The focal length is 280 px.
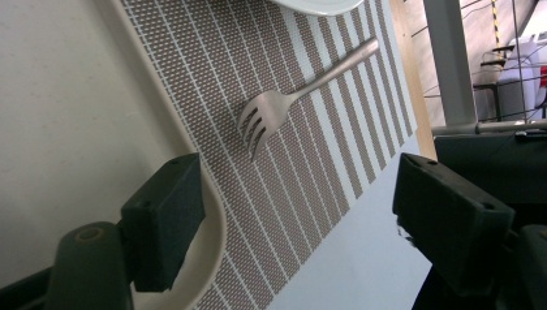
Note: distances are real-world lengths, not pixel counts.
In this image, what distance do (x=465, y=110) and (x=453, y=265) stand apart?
210.8 cm

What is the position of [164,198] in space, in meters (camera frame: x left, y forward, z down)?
(0.026, 0.067, 0.010)

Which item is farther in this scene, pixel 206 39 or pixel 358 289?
pixel 358 289

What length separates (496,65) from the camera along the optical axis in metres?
3.371

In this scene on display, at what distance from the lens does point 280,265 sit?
17.1 centimetres

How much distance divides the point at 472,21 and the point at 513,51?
2.706 feet

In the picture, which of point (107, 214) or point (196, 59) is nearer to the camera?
point (107, 214)

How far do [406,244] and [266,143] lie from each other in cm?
22.1

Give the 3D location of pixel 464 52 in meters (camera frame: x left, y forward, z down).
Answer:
(-1.124, 1.657, -0.604)

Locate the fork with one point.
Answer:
[291,102]

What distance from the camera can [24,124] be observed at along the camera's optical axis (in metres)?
0.088

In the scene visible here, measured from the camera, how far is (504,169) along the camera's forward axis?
1.564 metres

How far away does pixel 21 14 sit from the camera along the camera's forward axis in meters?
0.088

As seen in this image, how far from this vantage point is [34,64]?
9.0 centimetres

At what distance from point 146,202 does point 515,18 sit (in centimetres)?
486.0

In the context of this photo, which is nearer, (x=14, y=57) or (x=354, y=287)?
(x=14, y=57)

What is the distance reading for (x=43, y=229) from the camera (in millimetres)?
92

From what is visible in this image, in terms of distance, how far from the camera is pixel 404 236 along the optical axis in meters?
0.292
